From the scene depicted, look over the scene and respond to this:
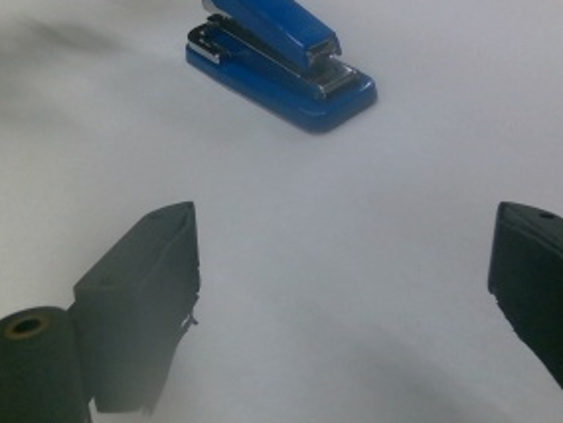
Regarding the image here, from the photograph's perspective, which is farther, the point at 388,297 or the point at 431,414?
the point at 388,297

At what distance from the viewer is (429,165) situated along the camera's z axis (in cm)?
19.1

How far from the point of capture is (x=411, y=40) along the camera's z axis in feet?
0.89

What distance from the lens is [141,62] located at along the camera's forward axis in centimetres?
29.2

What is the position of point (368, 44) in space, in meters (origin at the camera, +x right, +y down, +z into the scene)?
(0.057, -0.109, 0.274)

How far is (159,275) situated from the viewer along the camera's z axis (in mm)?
75

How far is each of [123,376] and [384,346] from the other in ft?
0.30

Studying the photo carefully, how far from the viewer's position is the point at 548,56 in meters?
0.24

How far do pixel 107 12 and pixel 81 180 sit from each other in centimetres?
21.2

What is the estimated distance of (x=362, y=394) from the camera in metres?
0.13

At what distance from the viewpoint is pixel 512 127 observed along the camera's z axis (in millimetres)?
202

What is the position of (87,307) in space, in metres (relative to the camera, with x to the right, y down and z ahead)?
(-0.029, 0.014, 0.067)

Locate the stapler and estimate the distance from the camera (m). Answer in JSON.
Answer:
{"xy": [277, 50], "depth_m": 0.222}

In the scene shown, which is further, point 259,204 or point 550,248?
point 259,204

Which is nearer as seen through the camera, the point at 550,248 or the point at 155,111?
the point at 550,248

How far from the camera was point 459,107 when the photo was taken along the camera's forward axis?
0.714 feet

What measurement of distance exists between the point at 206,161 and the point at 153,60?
4.76 inches

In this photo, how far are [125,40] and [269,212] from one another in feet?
0.70
